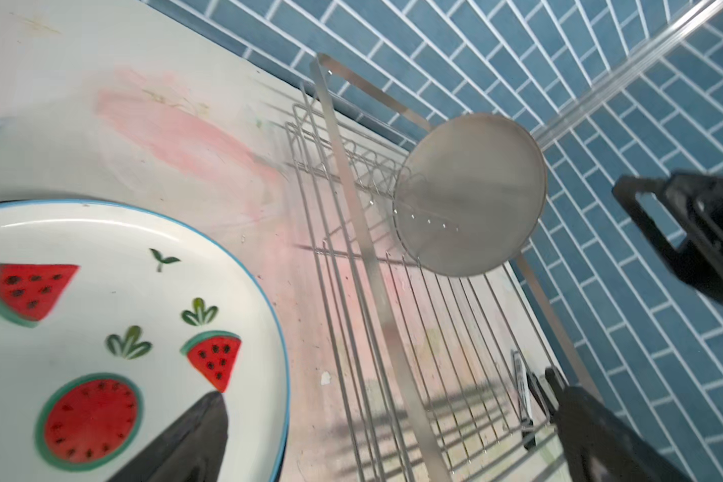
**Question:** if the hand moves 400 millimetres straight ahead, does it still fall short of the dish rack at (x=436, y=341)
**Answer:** No.

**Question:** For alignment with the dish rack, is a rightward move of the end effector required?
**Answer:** Yes.

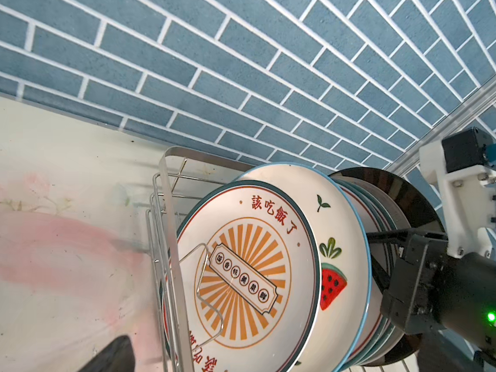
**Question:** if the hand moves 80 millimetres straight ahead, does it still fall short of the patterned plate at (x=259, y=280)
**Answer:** Yes.

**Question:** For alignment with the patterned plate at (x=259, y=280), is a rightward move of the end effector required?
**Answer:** No.

